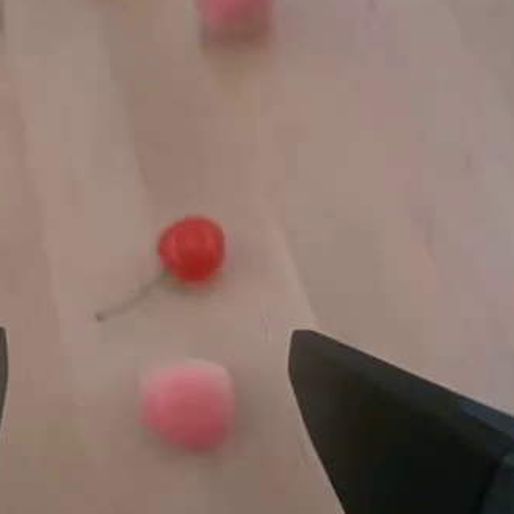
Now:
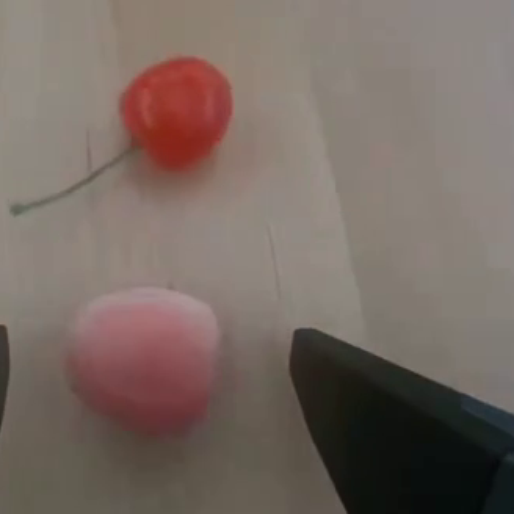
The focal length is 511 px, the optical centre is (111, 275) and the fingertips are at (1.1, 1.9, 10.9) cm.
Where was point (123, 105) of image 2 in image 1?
[157, 247]
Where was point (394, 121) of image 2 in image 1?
[338, 240]
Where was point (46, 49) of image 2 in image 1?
[105, 215]
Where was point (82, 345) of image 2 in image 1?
[148, 396]
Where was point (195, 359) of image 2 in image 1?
[219, 401]
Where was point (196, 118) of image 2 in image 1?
[204, 251]
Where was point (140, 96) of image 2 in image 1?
[168, 241]
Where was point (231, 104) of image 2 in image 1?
[224, 241]
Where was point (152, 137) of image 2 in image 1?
[178, 264]
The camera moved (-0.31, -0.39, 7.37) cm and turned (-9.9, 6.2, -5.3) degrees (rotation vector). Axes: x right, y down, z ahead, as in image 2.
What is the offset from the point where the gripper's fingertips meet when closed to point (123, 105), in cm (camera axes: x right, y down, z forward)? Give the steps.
Same point in image 1: (157, 247)
Lens distortion: small
With the camera's turn undone = (157, 247) rotated by (9.9, -6.2, 5.3) degrees = (109, 159)
Shift in y = 159 − 105 = 54 px
Pixels from centre = 159 − 275 = -116 px
Depth = (focal length × move down − pixels from centre × move ahead) / shift = (511 × (-0.39) − (-116) × 7.37) / 54 = (-199.29 − (-854.92)) / 54 = 655.63 / 54 = 12.1 cm
Right of the camera = (x − centre x) × depth / focal length = (123 − 111) × 12.1 / 511 = 0.3 cm
Down from the camera = (y − centre y) × depth / focal length = (105 − 275) × 12.1 / 511 = -4.0 cm
Offset = (right, down, depth) − fingertips = (0.3, -4.0, 12.1) − (1.1, 1.9, 10.9) = (-0.8, -5.9, 1.2) cm
Between the fingers? no
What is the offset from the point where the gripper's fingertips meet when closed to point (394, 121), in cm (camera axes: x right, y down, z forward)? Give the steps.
Same point in image 1: (338, 240)
Lens distortion: small
With the camera's turn undone = (338, 240) rotated by (9.9, -6.2, 5.3) degrees = (285, 171)
Shift in x = 285 − 394 = -109 px
Pixels from centre = 285 − 111 = 174 px
Depth = (focal length × move right − pixels from centre × move ahead) / shift = (511 × (-0.31) − 174 × 7.37) / (-109) = (-158.41 − 1282.38) / (-109) = -1440.79 / (-109) = 13.2 cm
Right of the camera = (x − centre x) × depth / focal length = (394 − 111) × 13.2 / 511 = 7.3 cm
Down from the camera = (y − centre y) × depth / focal length = (121 − 275) × 13.2 / 511 = -4.0 cm
Offset = (right, down, depth) − fingertips = (7.3, -4.0, 13.2) − (1.1, 1.9, 10.9) = (6.2, -5.9, 2.3) cm
Between the fingers? no
